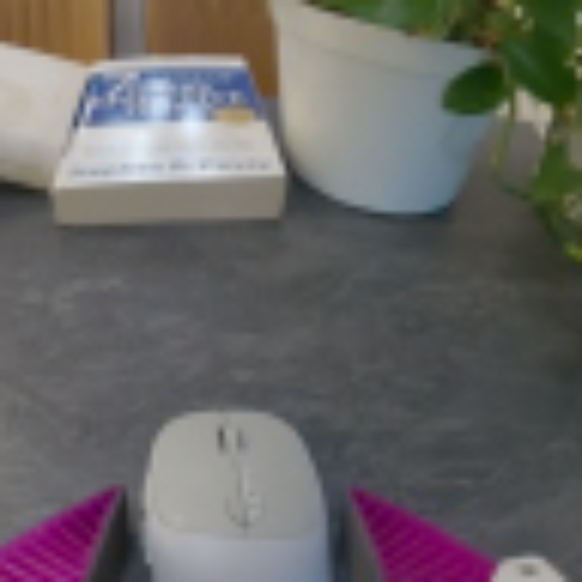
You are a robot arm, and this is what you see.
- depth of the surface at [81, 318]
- 0.252 m
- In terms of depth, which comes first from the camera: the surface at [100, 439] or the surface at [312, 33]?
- the surface at [100, 439]
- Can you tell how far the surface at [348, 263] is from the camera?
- 0.307 m
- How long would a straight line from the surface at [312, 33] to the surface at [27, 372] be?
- 0.231 m
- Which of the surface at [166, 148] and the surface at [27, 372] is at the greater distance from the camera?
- the surface at [166, 148]
